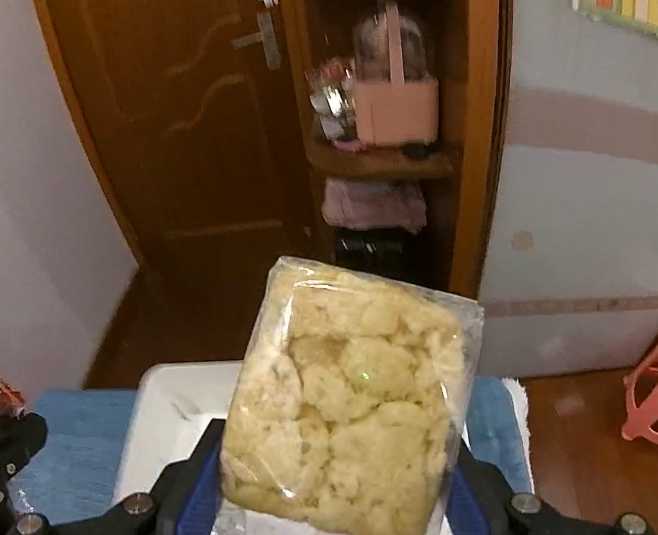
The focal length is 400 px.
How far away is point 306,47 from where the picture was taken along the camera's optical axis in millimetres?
1091

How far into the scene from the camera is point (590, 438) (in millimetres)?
938

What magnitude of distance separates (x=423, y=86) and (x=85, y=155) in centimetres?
129.1

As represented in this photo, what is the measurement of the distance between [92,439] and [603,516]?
1247 millimetres

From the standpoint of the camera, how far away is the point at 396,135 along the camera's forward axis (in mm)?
815

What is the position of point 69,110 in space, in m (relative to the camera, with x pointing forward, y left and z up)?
(1.184, 0.984, 0.645)

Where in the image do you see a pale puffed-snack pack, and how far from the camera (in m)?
(355, 414), 0.090 m

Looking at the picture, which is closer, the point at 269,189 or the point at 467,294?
the point at 467,294

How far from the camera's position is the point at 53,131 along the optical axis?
1.115m

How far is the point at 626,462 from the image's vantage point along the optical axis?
84.6 cm

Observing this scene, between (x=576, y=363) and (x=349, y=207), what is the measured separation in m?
0.889

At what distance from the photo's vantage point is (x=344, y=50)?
1.092 meters

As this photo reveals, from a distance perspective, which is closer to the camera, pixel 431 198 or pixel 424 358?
pixel 424 358

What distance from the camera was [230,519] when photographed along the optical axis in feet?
0.294

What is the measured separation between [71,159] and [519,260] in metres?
1.523

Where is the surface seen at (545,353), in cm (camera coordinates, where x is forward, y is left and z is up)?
(105.0, -66.6, -24.4)

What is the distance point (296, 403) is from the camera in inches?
3.62

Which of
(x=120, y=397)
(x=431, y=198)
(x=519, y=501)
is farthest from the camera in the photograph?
(x=431, y=198)
